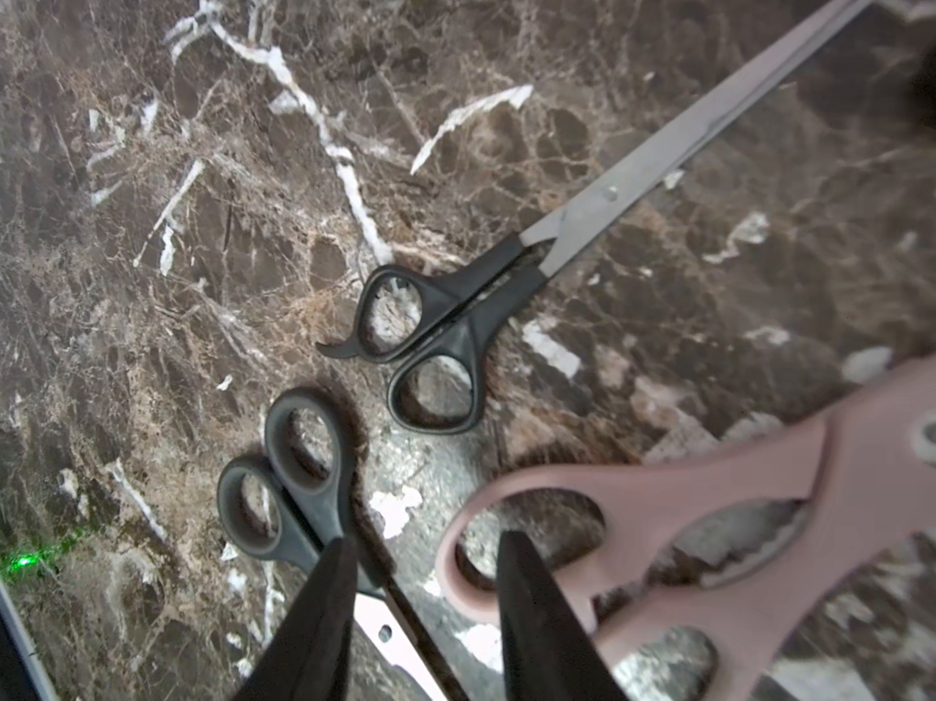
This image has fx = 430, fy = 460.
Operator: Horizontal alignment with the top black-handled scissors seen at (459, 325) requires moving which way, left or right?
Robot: right
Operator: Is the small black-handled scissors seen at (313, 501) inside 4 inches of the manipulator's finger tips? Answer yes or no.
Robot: yes
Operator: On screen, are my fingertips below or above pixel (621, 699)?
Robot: above
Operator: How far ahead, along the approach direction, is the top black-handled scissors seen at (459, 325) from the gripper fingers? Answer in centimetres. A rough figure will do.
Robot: 5 centimetres
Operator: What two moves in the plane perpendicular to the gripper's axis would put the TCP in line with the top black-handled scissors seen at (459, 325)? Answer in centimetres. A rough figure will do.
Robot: 1 centimetre right, 3 centimetres up
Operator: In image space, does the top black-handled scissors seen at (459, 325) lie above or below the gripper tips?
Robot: above
